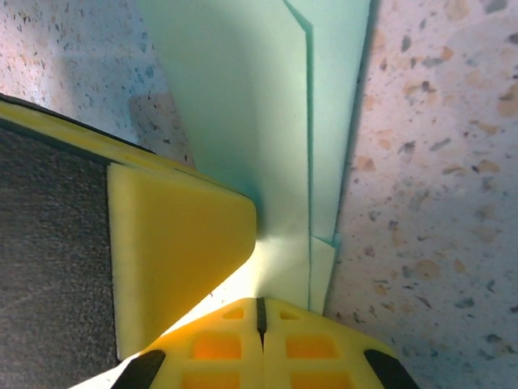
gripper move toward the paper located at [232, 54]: left by 0.8 cm, up by 6.9 cm, forward by 1.6 cm
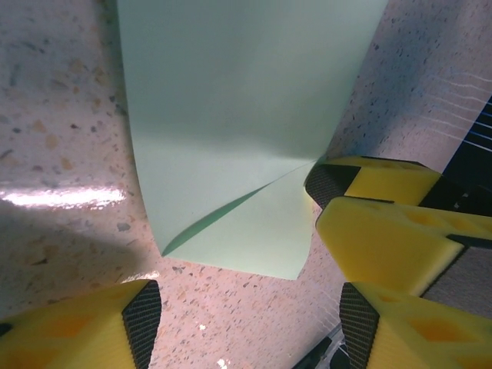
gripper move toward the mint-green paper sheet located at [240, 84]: left by 0.3 cm, up by 5.9 cm, forward by 2.2 cm
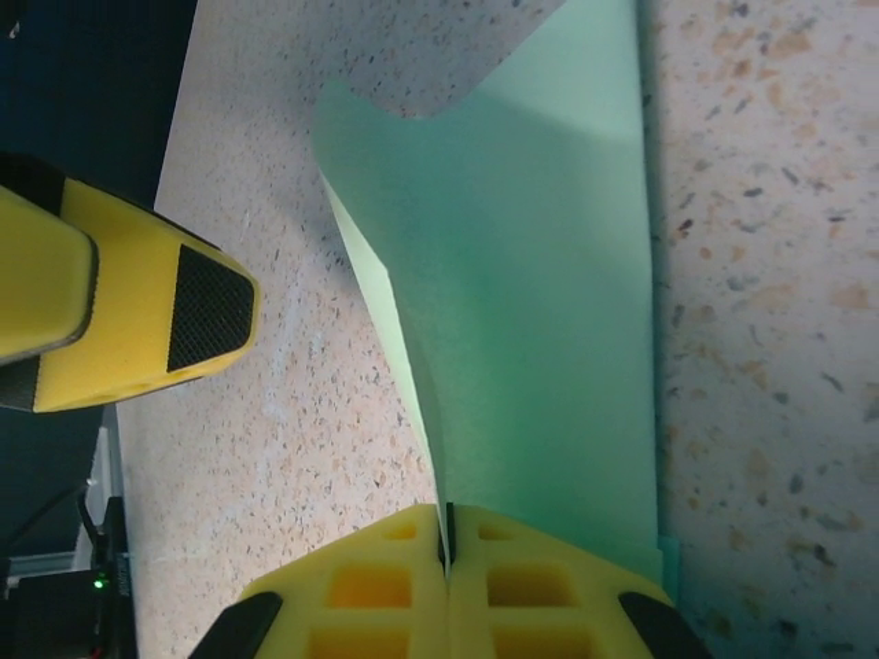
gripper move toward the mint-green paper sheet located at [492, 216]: right by 1.0 cm, up by 4.3 cm, forward by 5.0 cm
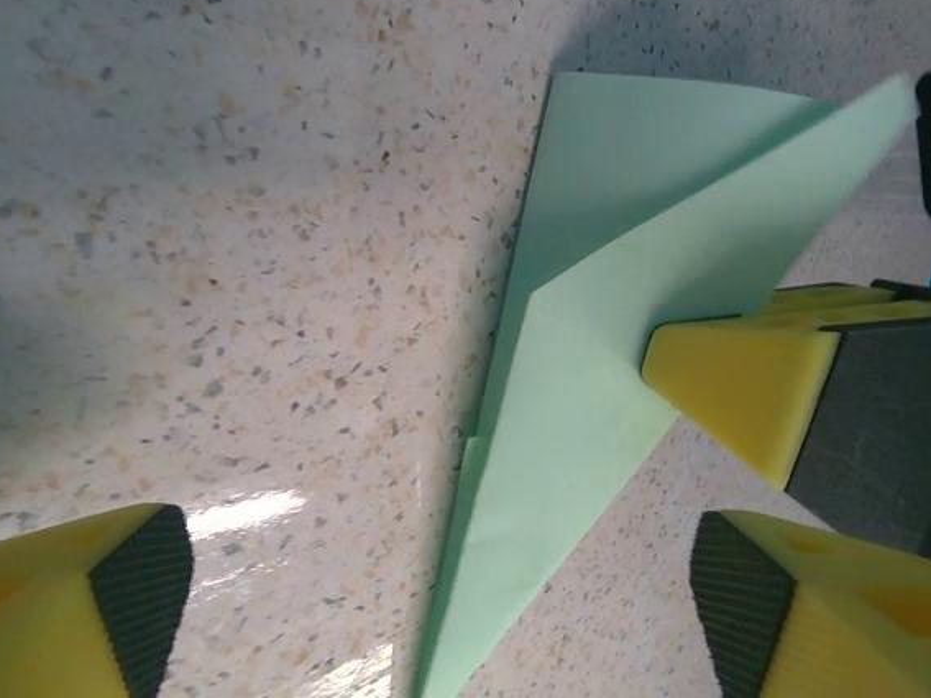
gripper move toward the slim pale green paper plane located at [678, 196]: right by 5.9 cm, up by 2.4 cm, forward by 8.8 cm
